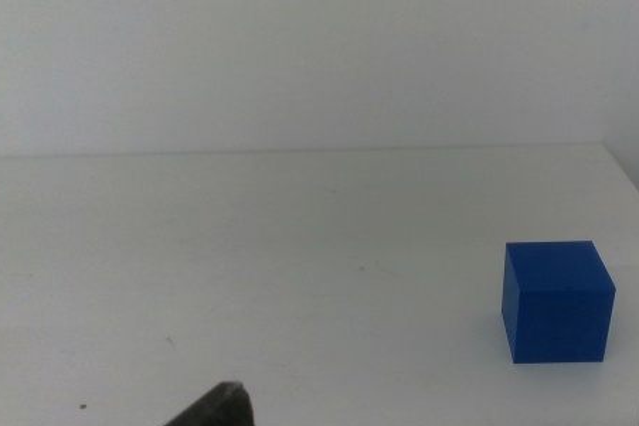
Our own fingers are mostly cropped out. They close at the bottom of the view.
Input: How much approach distance remains between the fingertips and the blue cube?
Output: 21.7 centimetres
Input: aim check on the blue cube, tolerance 5 centimetres
Return a boolean.
Output: false
